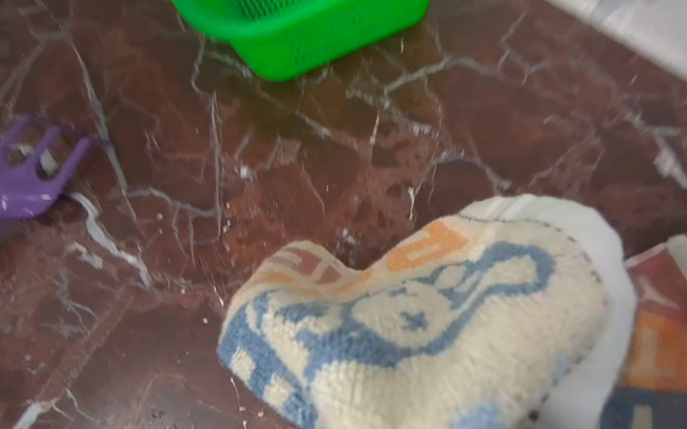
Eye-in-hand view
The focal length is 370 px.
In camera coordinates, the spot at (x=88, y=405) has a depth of 30 cm.
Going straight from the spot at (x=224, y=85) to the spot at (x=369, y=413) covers 37 cm.
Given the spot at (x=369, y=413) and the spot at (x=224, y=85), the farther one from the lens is the spot at (x=224, y=85).
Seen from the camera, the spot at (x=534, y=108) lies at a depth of 35 cm.
